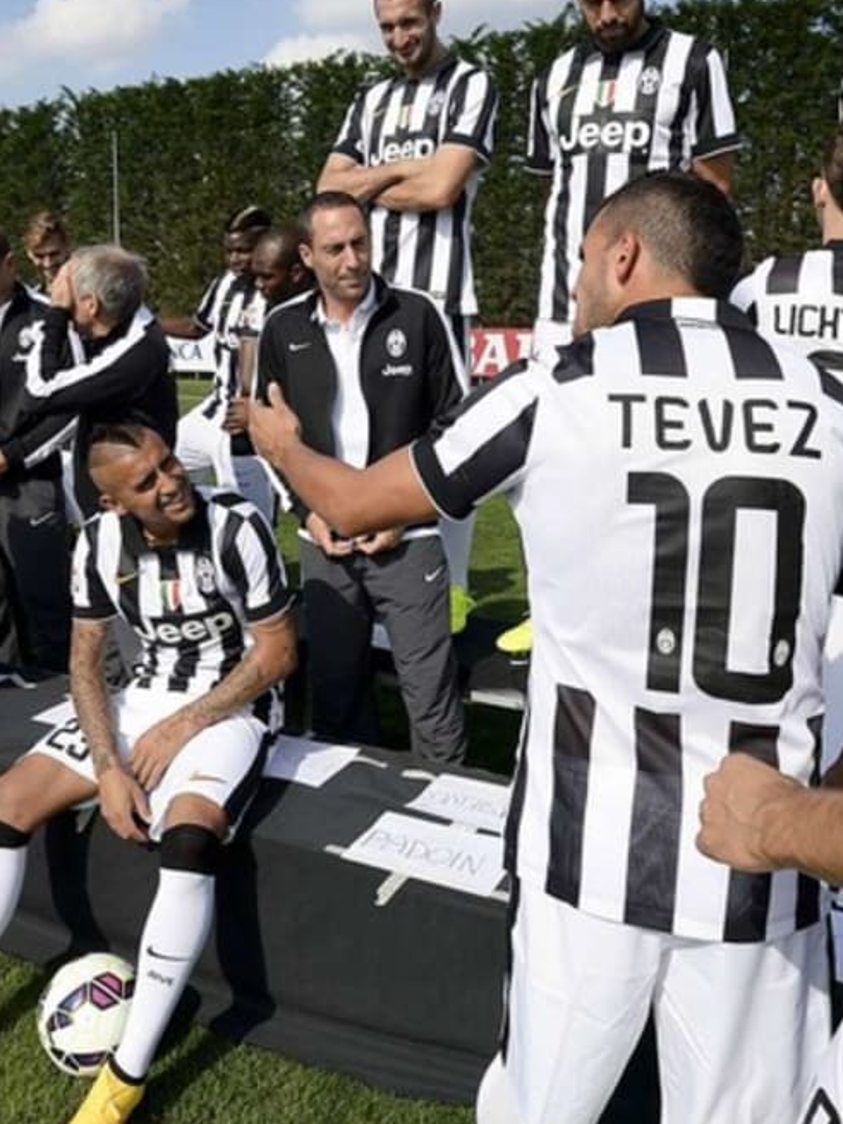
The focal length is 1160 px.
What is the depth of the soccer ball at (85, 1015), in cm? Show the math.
Opposite edges: (88, 953), (88, 1078)
Real size ≈ 31.3 cm
Apparent size = 1078 − 953 = 125 px
Distance from the camera = focal length × real size ÷ apparent size = 1160 × 31.3 ÷ 125 = 290.5 cm
